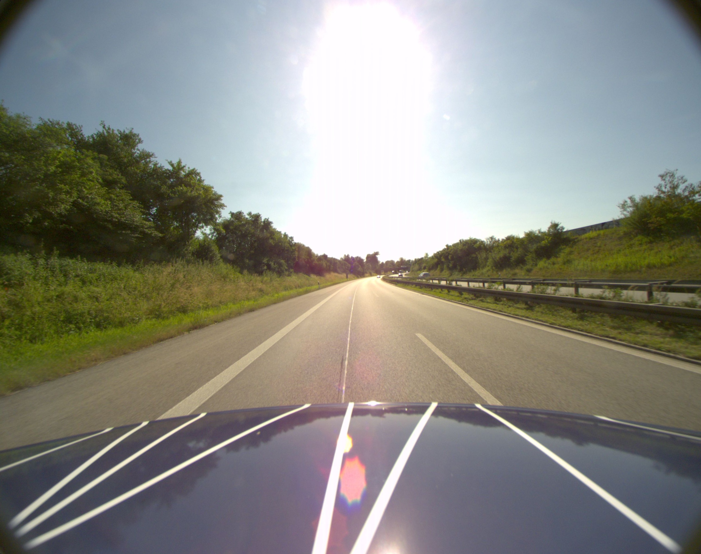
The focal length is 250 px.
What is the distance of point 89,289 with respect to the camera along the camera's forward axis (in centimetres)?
922

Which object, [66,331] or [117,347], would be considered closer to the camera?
[117,347]

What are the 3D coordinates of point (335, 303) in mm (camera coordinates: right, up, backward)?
(-993, -1466, -14924)

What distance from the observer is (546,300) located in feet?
25.0

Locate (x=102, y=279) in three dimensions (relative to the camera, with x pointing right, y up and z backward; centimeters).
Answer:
(-1047, 3, -1035)

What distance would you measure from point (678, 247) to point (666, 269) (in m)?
3.24

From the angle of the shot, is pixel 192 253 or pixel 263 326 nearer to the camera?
pixel 263 326

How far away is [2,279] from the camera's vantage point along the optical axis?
293 inches

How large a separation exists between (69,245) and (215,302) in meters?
6.68

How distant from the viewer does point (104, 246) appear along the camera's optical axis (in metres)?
12.3

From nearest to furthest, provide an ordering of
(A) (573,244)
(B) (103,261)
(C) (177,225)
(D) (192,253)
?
(B) (103,261), (D) (192,253), (C) (177,225), (A) (573,244)

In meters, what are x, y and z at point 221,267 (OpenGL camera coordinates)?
(-10.78, 1.02, -20.42)

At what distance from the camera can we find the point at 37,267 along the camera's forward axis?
8.81 meters

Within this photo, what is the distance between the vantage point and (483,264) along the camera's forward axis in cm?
4922

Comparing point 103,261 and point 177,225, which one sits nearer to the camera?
point 103,261

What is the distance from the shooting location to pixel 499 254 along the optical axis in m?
42.4

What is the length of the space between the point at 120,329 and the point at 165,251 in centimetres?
1061

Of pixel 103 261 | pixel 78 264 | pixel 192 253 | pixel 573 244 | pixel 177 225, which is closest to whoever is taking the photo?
pixel 78 264

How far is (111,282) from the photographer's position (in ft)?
34.4

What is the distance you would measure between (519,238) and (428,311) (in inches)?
1471

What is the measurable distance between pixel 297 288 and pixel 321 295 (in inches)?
511

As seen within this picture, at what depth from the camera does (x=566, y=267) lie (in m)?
28.3

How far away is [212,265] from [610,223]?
144 feet
